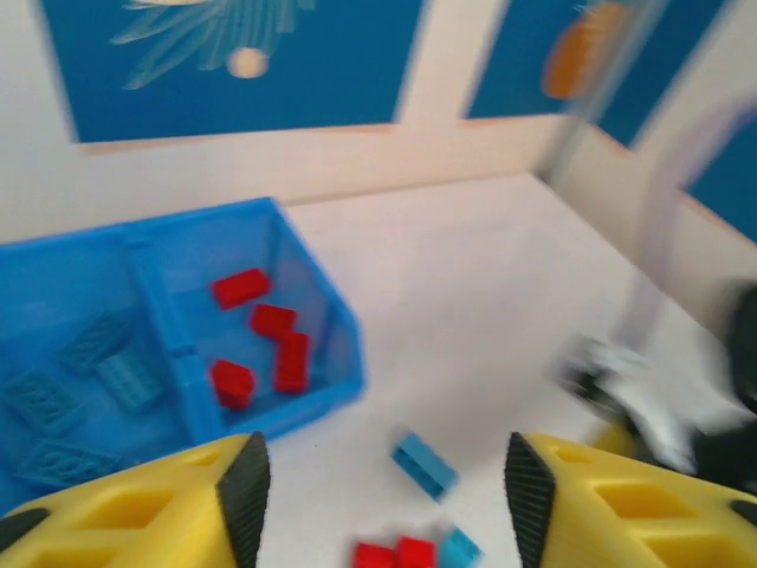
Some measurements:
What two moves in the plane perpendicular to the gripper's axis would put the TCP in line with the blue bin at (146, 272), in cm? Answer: 21.5 left, 10.1 down
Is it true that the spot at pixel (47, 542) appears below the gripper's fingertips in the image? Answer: yes
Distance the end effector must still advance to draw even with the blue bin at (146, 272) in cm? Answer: 31.1
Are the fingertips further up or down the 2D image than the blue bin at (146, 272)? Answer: down
